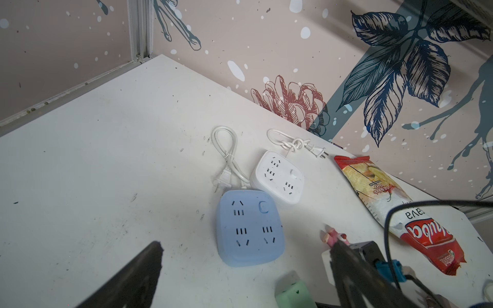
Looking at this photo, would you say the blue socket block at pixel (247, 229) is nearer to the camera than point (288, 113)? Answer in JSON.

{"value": true}

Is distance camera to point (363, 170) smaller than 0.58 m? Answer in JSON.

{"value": true}

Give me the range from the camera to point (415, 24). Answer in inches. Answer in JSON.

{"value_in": 14.7}

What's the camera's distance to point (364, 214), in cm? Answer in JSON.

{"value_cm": 40.6}

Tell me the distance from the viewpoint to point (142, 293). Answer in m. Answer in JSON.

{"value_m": 0.080}

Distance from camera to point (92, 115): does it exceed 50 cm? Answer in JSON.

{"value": false}

